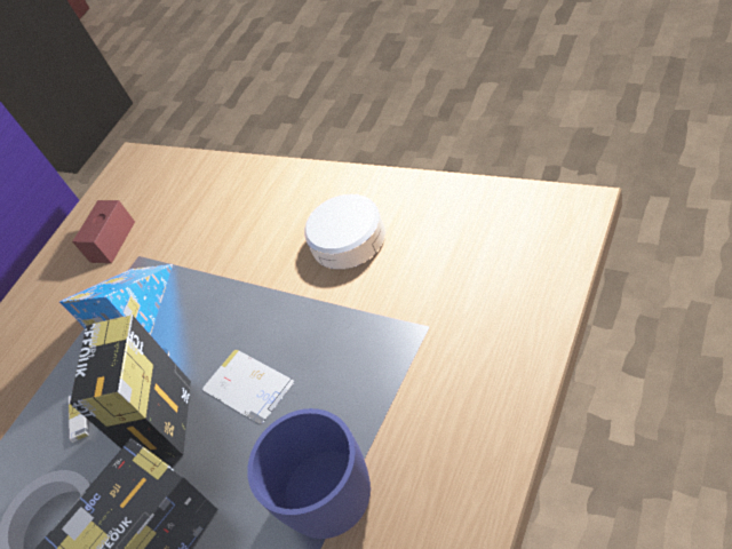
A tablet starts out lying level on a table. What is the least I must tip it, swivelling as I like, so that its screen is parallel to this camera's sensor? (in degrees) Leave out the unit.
42
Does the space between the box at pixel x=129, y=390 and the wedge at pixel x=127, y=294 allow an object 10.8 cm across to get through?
No.
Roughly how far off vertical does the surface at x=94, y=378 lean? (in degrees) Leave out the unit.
90
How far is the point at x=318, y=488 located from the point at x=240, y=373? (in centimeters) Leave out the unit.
16.6
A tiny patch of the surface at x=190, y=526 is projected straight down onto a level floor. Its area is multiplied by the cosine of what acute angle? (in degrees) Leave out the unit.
90
